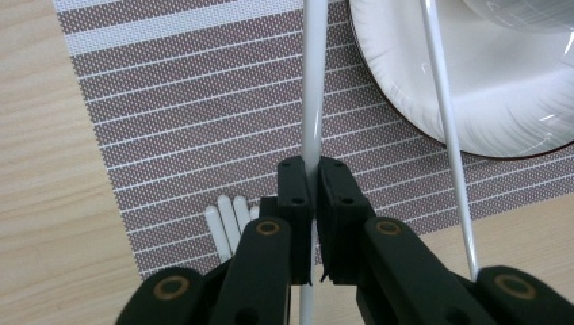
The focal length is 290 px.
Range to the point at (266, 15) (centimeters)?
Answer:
around 16.5 cm
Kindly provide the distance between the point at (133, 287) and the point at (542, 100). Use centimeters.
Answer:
around 26.9 cm
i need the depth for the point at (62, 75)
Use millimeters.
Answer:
around 156 mm
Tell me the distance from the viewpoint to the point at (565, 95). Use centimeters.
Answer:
around 17.4 cm
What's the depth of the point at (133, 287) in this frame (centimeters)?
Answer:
around 17.2 cm
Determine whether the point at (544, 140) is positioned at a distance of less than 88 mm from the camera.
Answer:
no
